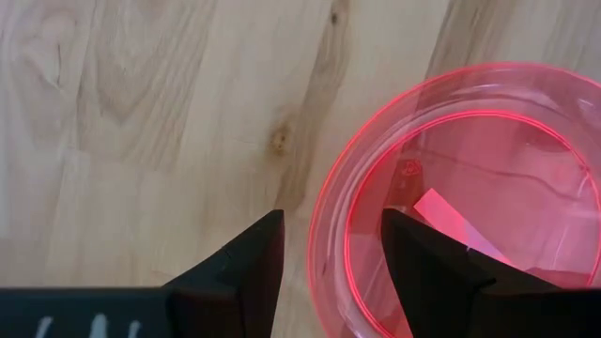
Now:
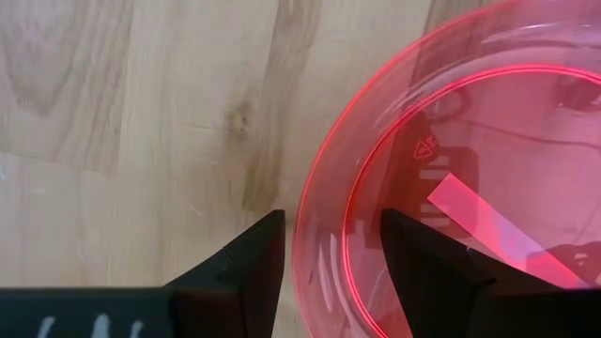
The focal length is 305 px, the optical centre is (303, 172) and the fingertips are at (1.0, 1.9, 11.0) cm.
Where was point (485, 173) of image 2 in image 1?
[459, 192]
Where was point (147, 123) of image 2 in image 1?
[205, 135]
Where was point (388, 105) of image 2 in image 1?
[395, 127]
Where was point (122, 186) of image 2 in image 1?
[177, 185]
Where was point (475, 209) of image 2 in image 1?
[452, 220]
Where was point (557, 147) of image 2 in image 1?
[518, 176]
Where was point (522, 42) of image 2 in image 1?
[496, 94]
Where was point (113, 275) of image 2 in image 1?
[158, 261]
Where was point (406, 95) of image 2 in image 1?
[409, 121]
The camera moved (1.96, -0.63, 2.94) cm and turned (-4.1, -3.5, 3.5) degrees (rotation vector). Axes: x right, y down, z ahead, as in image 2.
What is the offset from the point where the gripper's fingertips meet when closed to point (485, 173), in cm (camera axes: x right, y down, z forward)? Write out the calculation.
Same point in image 1: (459, 192)
Lens distortion: small
With the camera's turn undone = (459, 192) rotated by (4.1, 3.5, -3.5) degrees = (483, 160)
Shift in y = 160 - 173 = -13 px
Pixels from centre = 160 - 172 = -12 px
Depth = (focal length · move down - pixels from centre · move ahead) / shift = (305 · (-0.63) - (-12) · 2.94) / (-13) = (-192.15 - (-35.28)) / (-13) = -156.87 / (-13) = 12.1 cm
Right of the camera = (x - centre x) · depth / focal length = (485 - 303) · 12.1 / 305 = 7.2 cm
Down from the camera = (y - centre y) · depth / focal length = (173 - 172) · 12.1 / 305 = 0.0 cm
Offset = (right, down, depth) - fingertips = (7.2, 0.0, 12.1) - (1.0, 1.9, 11.0) = (6.2, -1.9, 1.1) cm
Is that point where the fingertips would close? no
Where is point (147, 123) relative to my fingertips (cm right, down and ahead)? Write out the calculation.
Same point in image 1: (205, 135)
Lens distortion: small
With the camera's turn undone = (205, 135) rotated by (4.1, 3.5, -3.5) degrees = (222, 119)
Shift in x = 222 - 147 = 75 px
Pixels from centre = 222 - 303 = -81 px
Depth = (focal length · move right - pixels from centre · move ahead) / shift = (305 · 1.96 - (-81) · 2.94) / 75 = (597.8 - (-238.14)) / 75 = 835.94 / 75 = 11.1 cm
Right of the camera = (x - centre x) · depth / focal length = (147 - 303) · 11.1 / 305 = -5.7 cm
Down from the camera = (y - centre y) · depth / focal length = (123 - 172) · 11.1 / 305 = -1.8 cm
Offset = (right, down, depth) - fingertips = (-5.7, -1.8, 11.1) - (1.0, 1.9, 11.0) = (-6.7, -3.7, 0.1) cm
Is that point where the fingertips would close? no
